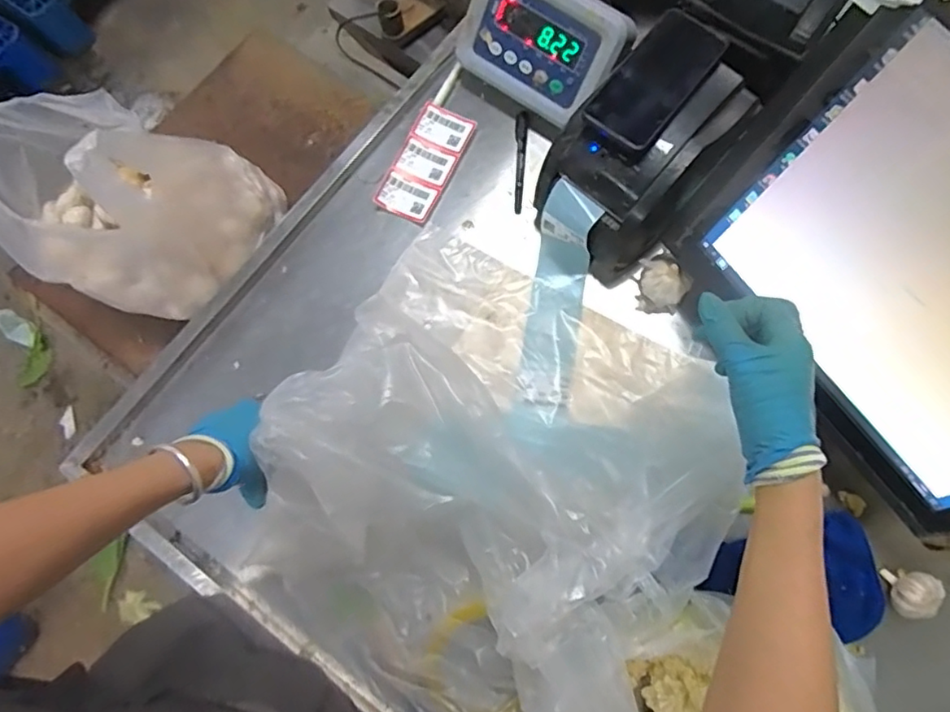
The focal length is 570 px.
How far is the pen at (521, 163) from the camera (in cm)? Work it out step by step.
Edge pixels: (522, 110), (520, 213)
Real span across the line of sight ≈ 13.3 cm
Span in pixels = √((522 − 520)² + (213 − 110)²) = 103 px
Distance = focal length × real span / span in pixels = 570 × 13.3 / 103 = 73.6 cm
